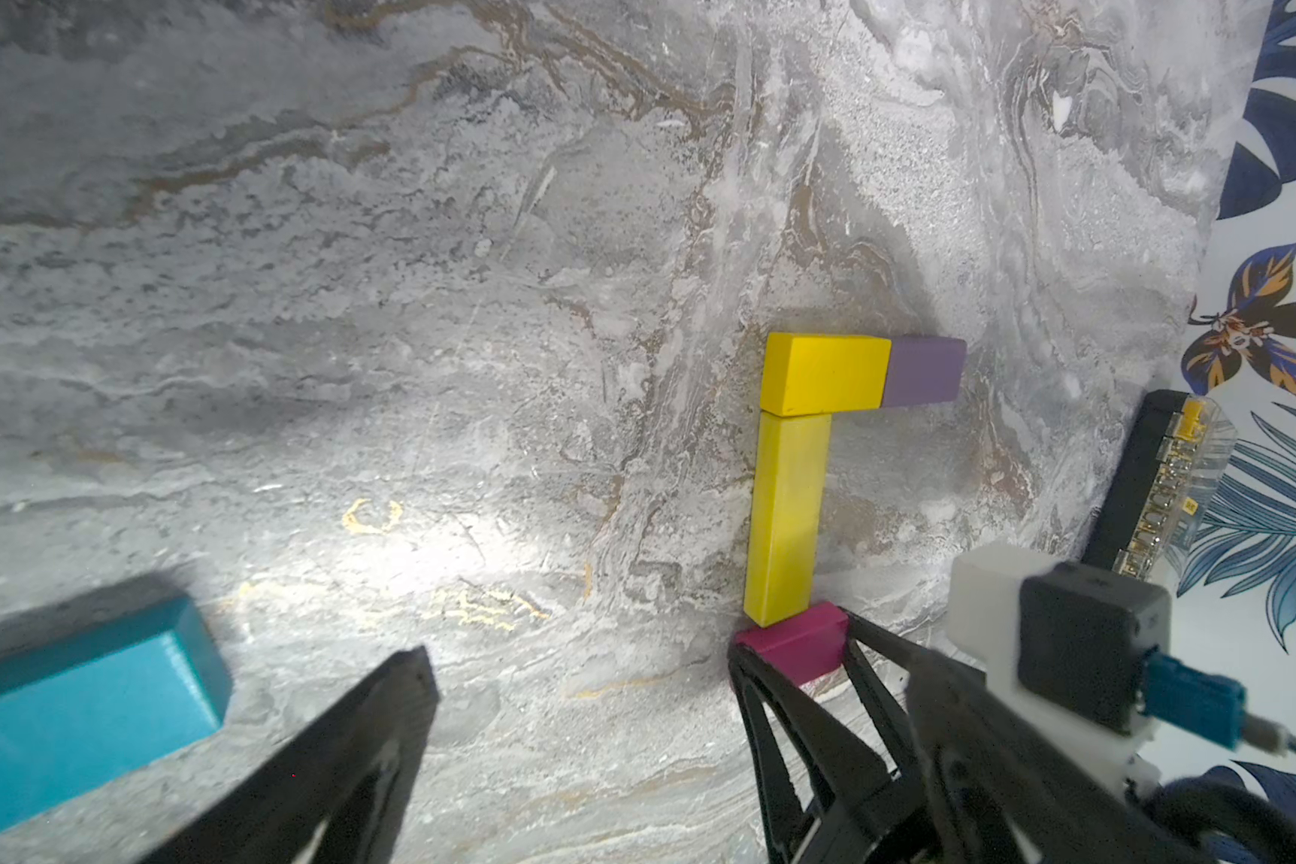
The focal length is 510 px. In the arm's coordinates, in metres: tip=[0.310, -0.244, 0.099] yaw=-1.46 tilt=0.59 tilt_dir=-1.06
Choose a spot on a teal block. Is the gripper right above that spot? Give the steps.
Teal block: pixel (71, 713)
Going straight down, the gripper lands at: (531, 501)
Gap right in the image ≈ -0.105 m
Gap up in the image ≈ -0.015 m
Image right, in the arm's axes = (cos(yaw), sin(yaw)) = (cos(-1.46), sin(-1.46)) = (0.111, -0.994)
Image up, in the arm's axes = (-sin(yaw), cos(yaw)) = (0.994, 0.111)
Move = gap right × image right + gap up × image up = -0.105 × (0.111, -0.994) + (-0.015) × (0.994, 0.111) = (-0.027, 0.103) m
Goal = tip + move = (0.310, -0.244) + (-0.027, 0.103) = (0.283, -0.141) m
Distance to move = √((-0.027)² + 0.103²) = 0.106 m
Lined up (within 0.02 m)? 0.106 ≥ 0.02, so no
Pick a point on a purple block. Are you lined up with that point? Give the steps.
Purple block: pixel (923, 371)
Going straight down, the gripper lands at: (531, 501)
Gap right in the image ≈ 0.182 m
Gap up in the image ≈ 0.024 m
Image right, in the arm's axes = (cos(yaw), sin(yaw)) = (cos(-1.46), sin(-1.46)) = (0.111, -0.994)
Image up, in the arm's axes = (-sin(yaw), cos(yaw)) = (0.994, 0.111)
Move = gap right × image right + gap up × image up = 0.182 × (0.111, -0.994) + 0.024 × (0.994, 0.111) = (0.044, -0.178) m
Goal = tip + move = (0.310, -0.244) + (0.044, -0.178) = (0.354, -0.422) m
Distance to move = √(0.044² + (-0.178)²) = 0.183 m
Lined up (within 0.02 m)? 0.183 ≥ 0.02, so no
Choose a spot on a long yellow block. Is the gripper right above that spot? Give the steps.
Long yellow block: pixel (793, 450)
Going straight down, the gripper lands at: (531, 501)
Gap right in the image ≈ 0.102 m
Gap up in the image ≈ 0.002 m
Image right, in the arm's axes = (cos(yaw), sin(yaw)) = (cos(-1.46), sin(-1.46)) = (0.111, -0.994)
Image up, in the arm's axes = (-sin(yaw), cos(yaw)) = (0.994, 0.111)
Move = gap right × image right + gap up × image up = 0.102 × (0.111, -0.994) + 0.002 × (0.994, 0.111) = (0.013, -0.101) m
Goal = tip + move = (0.310, -0.244) + (0.013, -0.101) = (0.323, -0.345) m
Distance to move = √(0.013² + (-0.101)²) = 0.102 m
Lined up (within 0.02 m)? 0.102 ≥ 0.02, so no
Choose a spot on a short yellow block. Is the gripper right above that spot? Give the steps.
Short yellow block: pixel (823, 374)
Going straight down, the gripper lands at: (531, 501)
Gap right in the image ≈ 0.115 m
Gap up in the image ≈ 0.030 m
Image right, in the arm's axes = (cos(yaw), sin(yaw)) = (cos(-1.46), sin(-1.46)) = (0.111, -0.994)
Image up, in the arm's axes = (-sin(yaw), cos(yaw)) = (0.994, 0.111)
Move = gap right × image right + gap up × image up = 0.115 × (0.111, -0.994) + 0.030 × (0.994, 0.111) = (0.043, -0.111) m
Goal = tip + move = (0.310, -0.244) + (0.043, -0.111) = (0.353, -0.355) m
Distance to move = √(0.043² + (-0.111)²) = 0.119 m
Lined up (within 0.02 m)? 0.119 ≥ 0.02, so no
